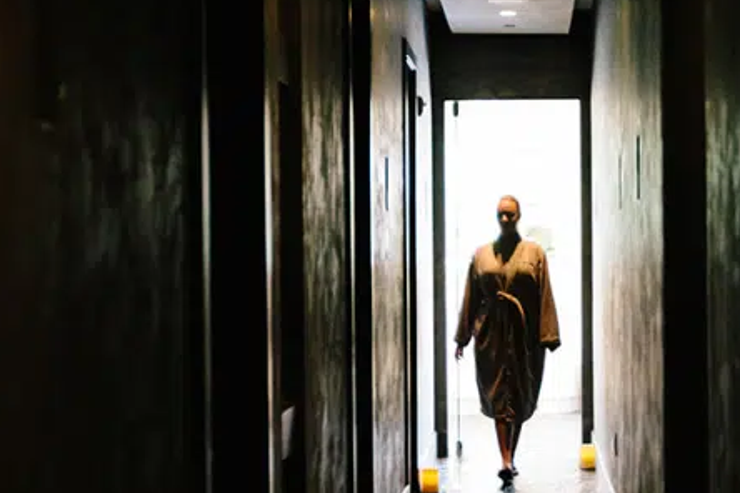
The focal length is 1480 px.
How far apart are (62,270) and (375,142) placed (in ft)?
13.5

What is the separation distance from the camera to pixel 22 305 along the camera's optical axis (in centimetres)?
183

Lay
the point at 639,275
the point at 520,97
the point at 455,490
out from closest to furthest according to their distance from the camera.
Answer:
the point at 639,275
the point at 455,490
the point at 520,97

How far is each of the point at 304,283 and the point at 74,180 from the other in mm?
2034

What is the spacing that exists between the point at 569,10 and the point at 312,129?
5.57 m

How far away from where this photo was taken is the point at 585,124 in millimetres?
10375

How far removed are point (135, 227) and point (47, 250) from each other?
0.49 meters

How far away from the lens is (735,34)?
289 cm

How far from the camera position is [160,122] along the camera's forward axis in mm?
2587

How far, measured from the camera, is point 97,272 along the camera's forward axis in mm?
2178

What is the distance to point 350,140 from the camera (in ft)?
16.6

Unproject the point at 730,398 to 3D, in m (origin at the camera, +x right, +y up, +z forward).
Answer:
(0.75, -0.32, 3.03)

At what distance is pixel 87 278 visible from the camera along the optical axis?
212cm

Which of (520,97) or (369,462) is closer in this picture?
(369,462)

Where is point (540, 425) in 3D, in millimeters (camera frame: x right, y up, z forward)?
(1330, -1399, 11499)

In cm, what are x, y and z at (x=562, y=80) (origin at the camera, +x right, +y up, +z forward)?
(139, 120, 1066)

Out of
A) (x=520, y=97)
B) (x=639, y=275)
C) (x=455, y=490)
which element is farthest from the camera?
(x=520, y=97)

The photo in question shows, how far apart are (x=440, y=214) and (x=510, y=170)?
7.88 feet

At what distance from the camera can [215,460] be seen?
11.4 feet

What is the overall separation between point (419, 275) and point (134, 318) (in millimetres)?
6701

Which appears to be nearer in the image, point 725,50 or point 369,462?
point 725,50

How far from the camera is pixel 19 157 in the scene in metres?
1.82

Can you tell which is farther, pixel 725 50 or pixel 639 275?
pixel 639 275
